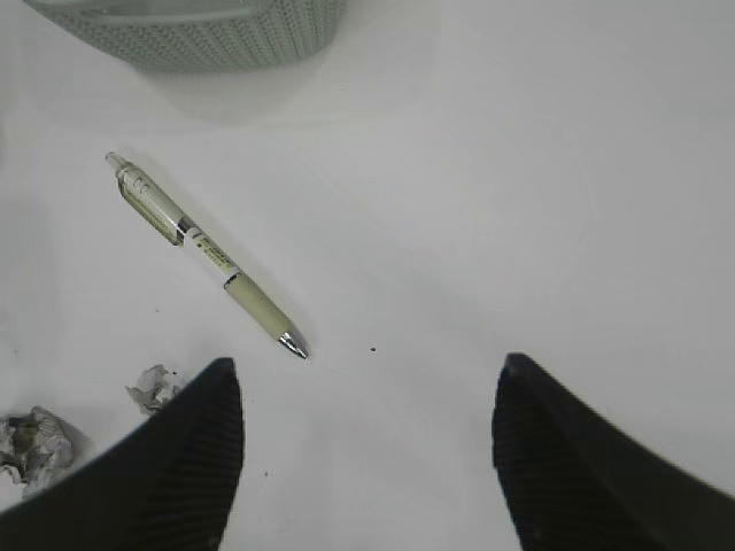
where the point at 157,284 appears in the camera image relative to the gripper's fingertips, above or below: above
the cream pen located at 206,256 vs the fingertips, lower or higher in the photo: higher
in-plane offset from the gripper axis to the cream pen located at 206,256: 7.7 centimeters to the left, 4.5 centimeters down
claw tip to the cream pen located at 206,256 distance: 18.3 centimeters
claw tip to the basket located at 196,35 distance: 18.5 centimeters
